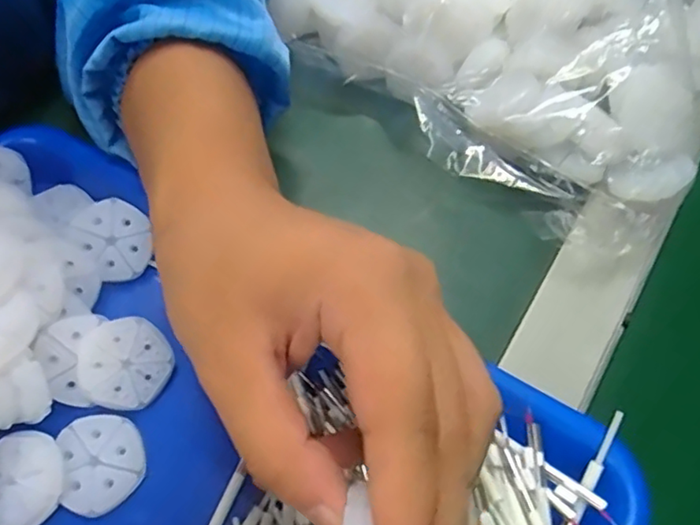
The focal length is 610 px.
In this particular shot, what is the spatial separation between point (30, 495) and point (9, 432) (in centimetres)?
2.8

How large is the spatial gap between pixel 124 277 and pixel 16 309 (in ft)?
0.178

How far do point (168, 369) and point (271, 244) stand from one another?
10.8 centimetres

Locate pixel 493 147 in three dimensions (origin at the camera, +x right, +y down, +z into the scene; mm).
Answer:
(73, -59, 312)

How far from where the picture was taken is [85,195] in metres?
0.295

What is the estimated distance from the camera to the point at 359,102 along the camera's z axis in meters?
0.340

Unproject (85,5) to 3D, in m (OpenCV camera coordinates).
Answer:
(-0.110, -0.107, 0.246)

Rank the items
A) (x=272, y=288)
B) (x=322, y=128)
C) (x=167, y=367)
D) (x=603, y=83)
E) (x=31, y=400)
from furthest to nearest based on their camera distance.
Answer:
(x=322, y=128) → (x=603, y=83) → (x=167, y=367) → (x=31, y=400) → (x=272, y=288)

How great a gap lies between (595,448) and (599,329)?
0.243 feet

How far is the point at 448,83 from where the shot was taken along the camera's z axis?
0.315m

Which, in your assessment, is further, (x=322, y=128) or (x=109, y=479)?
(x=322, y=128)

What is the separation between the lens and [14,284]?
23.8cm

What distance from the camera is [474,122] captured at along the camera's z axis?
1.025 feet

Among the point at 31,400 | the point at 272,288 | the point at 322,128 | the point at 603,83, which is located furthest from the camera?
the point at 322,128

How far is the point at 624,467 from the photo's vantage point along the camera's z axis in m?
0.236

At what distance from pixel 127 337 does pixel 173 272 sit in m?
0.067

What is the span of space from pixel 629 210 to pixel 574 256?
0.033 meters

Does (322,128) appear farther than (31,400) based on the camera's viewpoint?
Yes

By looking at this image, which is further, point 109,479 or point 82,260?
point 82,260

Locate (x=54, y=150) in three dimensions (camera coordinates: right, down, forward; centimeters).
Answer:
(-14.4, -5.5, 28.9)

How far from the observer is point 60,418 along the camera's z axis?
24.7cm

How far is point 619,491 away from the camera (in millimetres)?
233

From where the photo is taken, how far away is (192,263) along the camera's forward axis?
20.0cm
